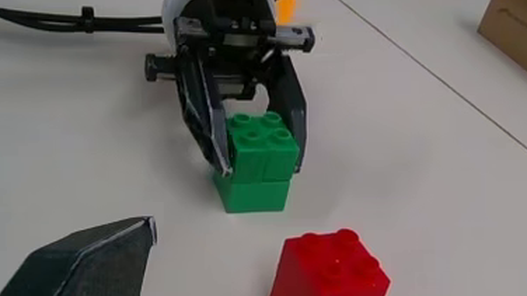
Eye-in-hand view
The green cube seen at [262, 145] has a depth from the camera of 26.7 cm.
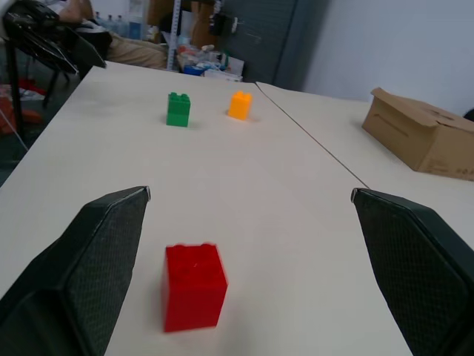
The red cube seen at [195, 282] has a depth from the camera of 15.4 cm.
